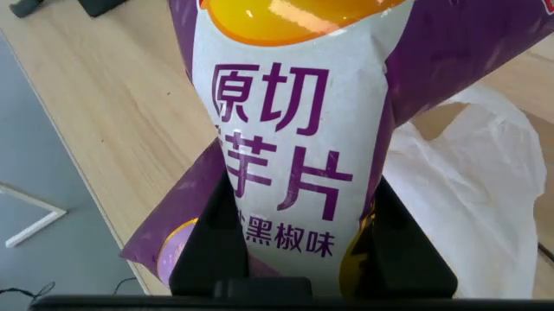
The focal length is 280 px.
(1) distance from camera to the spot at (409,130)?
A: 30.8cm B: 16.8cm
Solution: A
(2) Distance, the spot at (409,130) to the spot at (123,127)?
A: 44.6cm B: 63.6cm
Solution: A
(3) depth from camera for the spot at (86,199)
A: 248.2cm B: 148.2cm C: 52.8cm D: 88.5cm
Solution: B
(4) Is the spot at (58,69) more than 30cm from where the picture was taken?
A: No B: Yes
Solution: B
